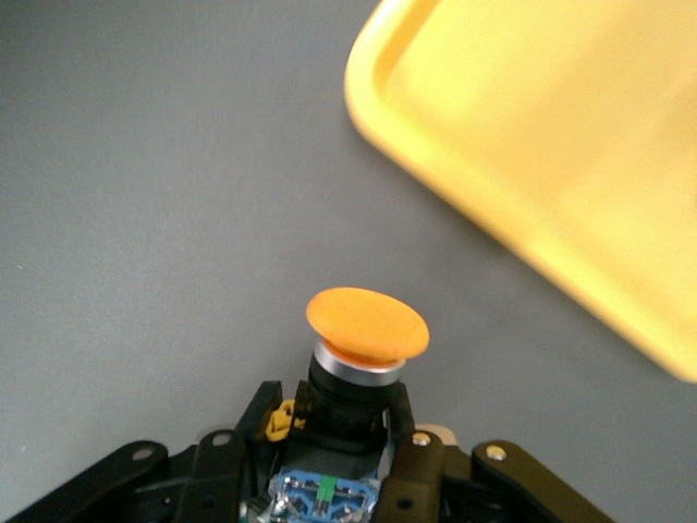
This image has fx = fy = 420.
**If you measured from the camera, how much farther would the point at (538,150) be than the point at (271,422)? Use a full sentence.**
The difference in camera distance, the point at (538,150) minus the point at (271,422), is 4.8 inches.

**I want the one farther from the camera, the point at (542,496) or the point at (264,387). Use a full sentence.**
Between the point at (542,496) and the point at (264,387), the one lying at greater depth is the point at (264,387).

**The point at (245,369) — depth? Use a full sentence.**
The point at (245,369) appears at a camera distance of 12.6 inches.

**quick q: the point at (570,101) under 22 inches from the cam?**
Yes

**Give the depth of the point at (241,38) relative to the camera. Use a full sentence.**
In this image, the depth of the point at (241,38) is roughly 9.7 inches.

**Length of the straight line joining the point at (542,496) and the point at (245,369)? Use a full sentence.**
As the crow flies, the point at (542,496) to the point at (245,369) is 10.3 inches.

